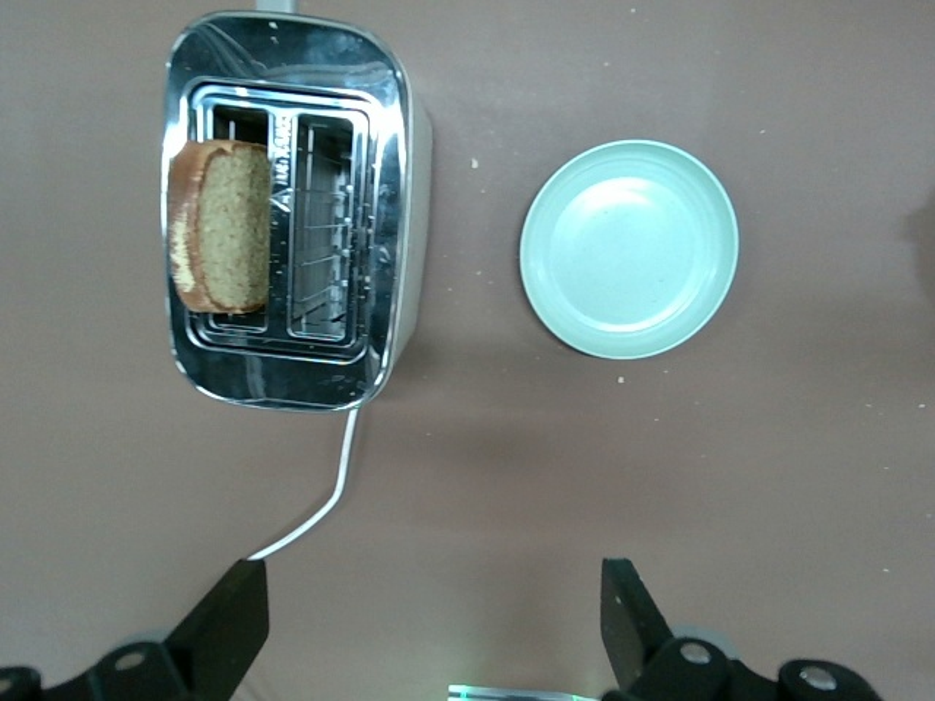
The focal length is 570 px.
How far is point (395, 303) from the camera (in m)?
0.375
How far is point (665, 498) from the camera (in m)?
0.599
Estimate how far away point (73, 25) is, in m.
0.494
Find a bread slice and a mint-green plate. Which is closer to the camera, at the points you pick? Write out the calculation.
Bread slice: at (219, 178), depth ≈ 32.4 cm
Mint-green plate: at (628, 247), depth ≈ 53.2 cm
Compare the depths: 32.4 < 53.2
Closer to the camera: bread slice
